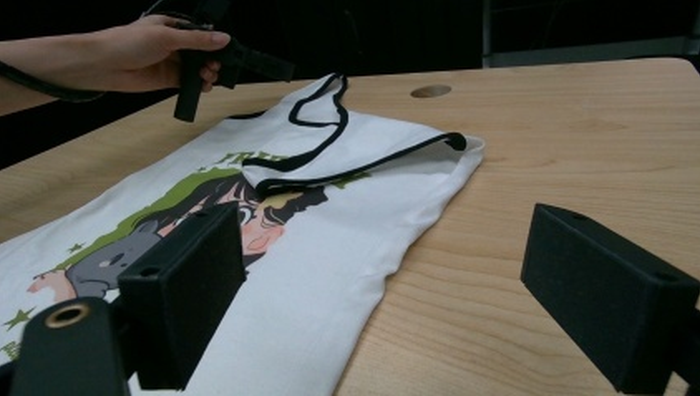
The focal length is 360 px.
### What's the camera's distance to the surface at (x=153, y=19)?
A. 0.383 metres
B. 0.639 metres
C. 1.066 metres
A.

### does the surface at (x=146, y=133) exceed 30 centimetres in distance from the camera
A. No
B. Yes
B.

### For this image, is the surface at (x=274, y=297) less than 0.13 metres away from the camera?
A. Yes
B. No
B.

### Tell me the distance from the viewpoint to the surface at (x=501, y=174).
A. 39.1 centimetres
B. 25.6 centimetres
B.

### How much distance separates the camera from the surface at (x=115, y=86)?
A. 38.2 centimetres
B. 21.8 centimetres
A.

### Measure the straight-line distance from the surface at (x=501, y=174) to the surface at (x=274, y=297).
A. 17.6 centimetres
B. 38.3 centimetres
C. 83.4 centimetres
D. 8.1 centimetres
A.

